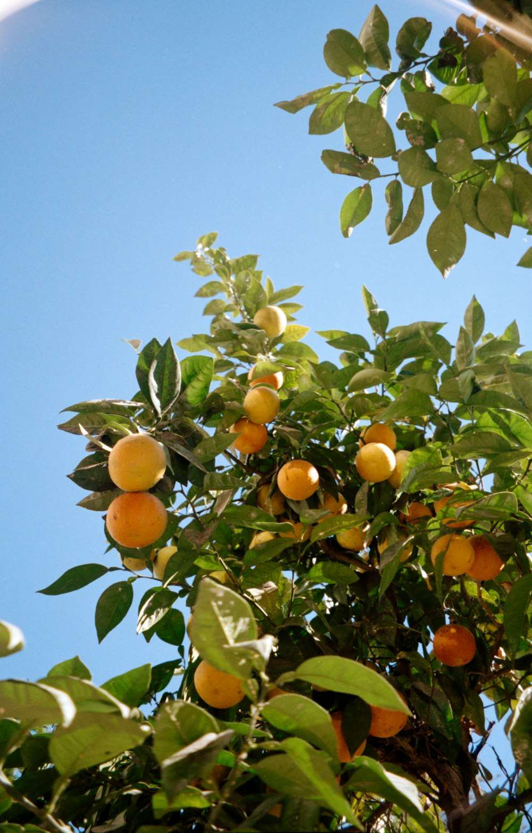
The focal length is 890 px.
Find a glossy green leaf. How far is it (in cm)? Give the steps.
Location: (446, 240)
Edges: (443, 275), (450, 205)
Apparent span = sqrt((450 - 443)**2 + (275 - 205)**2) = 70 px
Real span ~ 9.6 cm
Depth = focal length * real span / apparent span = 890 * 9.6 / 70 = 122.1 cm
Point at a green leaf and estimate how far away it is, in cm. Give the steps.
Location: (350, 681)
Edges: (301, 663), (409, 709)
Apparent span = sqrt((409 - 301)**2 + (709 - 663)**2) = 117 px
Real span ~ 8.8 cm
Depth = focal length * real span / apparent span = 890 * 8.8 / 117 = 66.9 cm
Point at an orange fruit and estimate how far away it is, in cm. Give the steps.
Location: (135, 519)
Edges: (106, 525), (166, 512)
Apparent span = sqrt((166 - 106)**2 + (525 - 512)**2) = 61 px
Real span ~ 7.0 cm
Depth = focal length * real span / apparent span = 890 * 7.0 / 61 = 102.1 cm
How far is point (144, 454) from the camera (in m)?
0.97
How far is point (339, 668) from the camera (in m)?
0.67
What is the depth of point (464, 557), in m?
1.07
